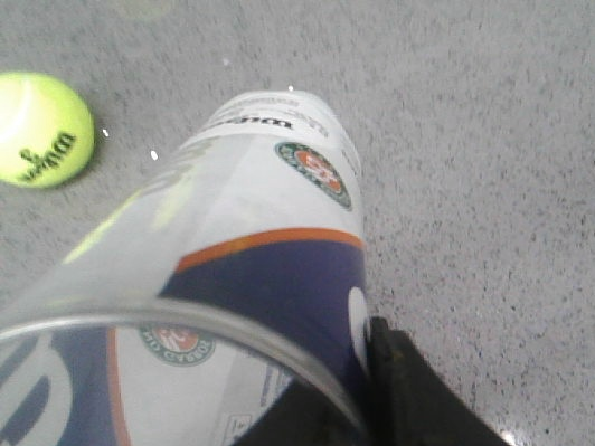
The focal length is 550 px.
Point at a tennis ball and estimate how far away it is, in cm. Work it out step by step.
Position in the image: (46, 120)
Edge pixels: (46, 75), (46, 187)
Size in the image = 187 − 75 = 112 px
Physical size ≈ 6.5 cm
Depth = focal length × physical size ÷ size in the image = 550 × 6.5 ÷ 112 = 31.9 cm
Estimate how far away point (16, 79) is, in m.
0.31
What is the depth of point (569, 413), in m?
0.31
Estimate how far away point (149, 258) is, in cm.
9.7
